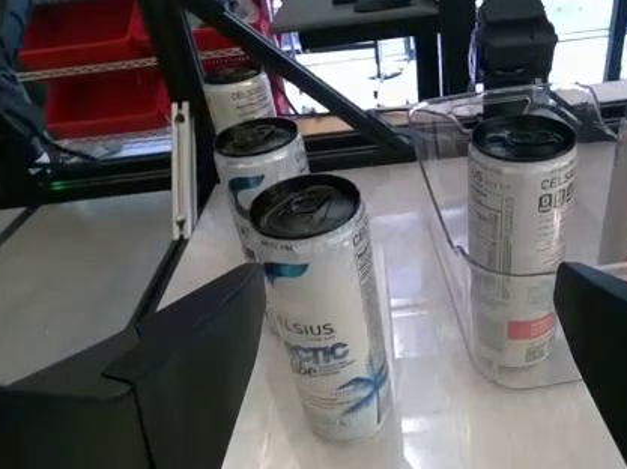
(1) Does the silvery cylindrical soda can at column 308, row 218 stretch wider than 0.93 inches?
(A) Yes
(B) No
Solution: A
